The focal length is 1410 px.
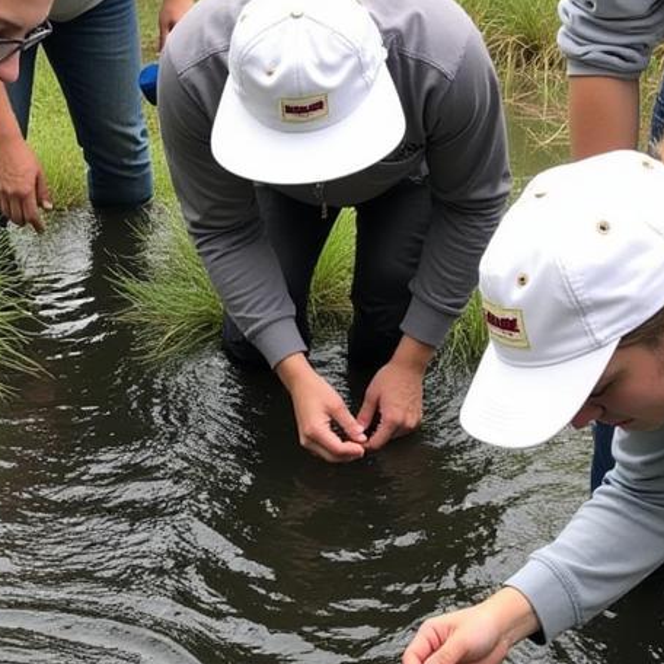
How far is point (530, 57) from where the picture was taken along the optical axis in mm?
7072

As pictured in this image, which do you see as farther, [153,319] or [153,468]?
[153,319]

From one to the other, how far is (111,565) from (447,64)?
1.48 m

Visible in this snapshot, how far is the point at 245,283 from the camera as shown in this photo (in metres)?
3.66

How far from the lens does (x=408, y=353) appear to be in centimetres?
380

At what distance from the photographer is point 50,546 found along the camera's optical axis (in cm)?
361

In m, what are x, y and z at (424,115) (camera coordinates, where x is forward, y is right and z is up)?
(3.41, 0.22, 0.52)

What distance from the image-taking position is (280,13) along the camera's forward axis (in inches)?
119

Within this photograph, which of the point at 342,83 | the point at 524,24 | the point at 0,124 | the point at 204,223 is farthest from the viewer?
the point at 524,24

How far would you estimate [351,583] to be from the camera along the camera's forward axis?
11.4 ft

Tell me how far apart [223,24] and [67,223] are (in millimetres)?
2331

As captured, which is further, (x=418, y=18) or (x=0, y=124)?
(x=0, y=124)

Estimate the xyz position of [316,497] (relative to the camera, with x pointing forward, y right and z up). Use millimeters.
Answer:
(3826, -43, -445)

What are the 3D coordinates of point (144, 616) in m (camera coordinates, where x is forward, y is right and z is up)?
(3.33, -0.44, -0.67)

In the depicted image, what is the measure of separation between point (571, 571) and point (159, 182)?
3503mm

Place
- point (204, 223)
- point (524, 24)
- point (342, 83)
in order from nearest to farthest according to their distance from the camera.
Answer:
1. point (342, 83)
2. point (204, 223)
3. point (524, 24)

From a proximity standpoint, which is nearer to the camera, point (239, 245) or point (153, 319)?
point (239, 245)

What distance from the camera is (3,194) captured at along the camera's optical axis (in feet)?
14.5

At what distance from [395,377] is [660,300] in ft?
5.81

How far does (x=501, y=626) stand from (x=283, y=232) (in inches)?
75.5

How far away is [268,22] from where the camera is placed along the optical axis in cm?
304

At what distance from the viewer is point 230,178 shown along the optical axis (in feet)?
11.5

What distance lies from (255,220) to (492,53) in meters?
3.67
